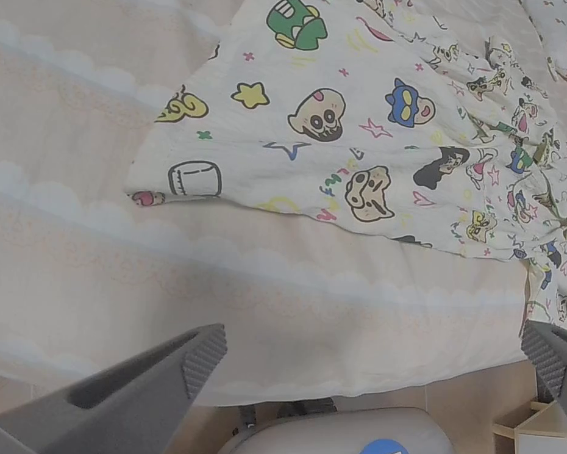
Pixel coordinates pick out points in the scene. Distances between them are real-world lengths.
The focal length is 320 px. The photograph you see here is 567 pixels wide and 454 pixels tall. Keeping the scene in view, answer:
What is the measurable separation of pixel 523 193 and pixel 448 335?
0.233 m

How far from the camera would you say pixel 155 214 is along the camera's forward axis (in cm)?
17.0

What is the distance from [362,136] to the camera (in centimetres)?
23.0

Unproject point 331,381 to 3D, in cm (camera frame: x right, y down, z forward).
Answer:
(2.7, 10.2, 20.1)

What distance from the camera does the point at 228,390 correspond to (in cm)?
17.9

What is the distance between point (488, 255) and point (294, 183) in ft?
0.676

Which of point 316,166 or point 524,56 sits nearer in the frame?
point 316,166

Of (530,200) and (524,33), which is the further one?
(524,33)

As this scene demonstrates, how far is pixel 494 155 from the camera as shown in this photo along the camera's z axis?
28.3 centimetres

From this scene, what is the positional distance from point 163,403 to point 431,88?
0.963 ft

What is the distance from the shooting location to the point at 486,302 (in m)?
0.251

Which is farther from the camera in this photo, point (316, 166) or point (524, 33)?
point (524, 33)

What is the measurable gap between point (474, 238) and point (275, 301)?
0.641ft

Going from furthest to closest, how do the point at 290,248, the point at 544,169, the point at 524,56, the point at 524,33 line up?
the point at 524,33
the point at 524,56
the point at 544,169
the point at 290,248

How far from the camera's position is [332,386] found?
0.670 ft

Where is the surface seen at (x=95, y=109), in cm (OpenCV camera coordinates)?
(-11.0, -6.1, 16.7)

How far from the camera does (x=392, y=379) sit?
220 millimetres

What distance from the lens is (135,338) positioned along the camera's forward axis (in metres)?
0.156

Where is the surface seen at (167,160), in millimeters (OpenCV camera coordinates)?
(-63, -33, 168)

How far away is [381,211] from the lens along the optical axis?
221 mm

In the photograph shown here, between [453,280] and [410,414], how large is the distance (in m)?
0.272

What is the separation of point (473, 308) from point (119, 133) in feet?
0.963

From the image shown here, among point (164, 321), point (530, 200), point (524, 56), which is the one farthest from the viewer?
point (524, 56)
